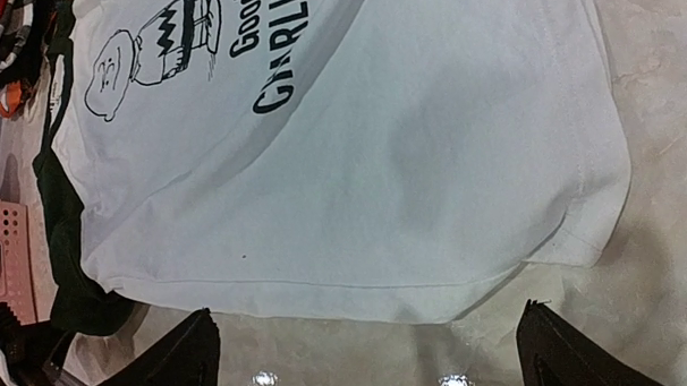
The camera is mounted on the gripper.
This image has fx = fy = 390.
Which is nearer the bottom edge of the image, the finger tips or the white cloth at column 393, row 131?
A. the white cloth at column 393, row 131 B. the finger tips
B
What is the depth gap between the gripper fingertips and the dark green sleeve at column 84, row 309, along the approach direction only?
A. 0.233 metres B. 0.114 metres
B
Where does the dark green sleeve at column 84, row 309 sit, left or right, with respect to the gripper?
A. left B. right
A
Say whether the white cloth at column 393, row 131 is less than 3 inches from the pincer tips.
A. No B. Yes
A
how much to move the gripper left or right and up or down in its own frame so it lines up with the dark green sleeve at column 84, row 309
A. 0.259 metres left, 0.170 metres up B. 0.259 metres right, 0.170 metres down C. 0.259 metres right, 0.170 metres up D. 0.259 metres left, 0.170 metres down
D
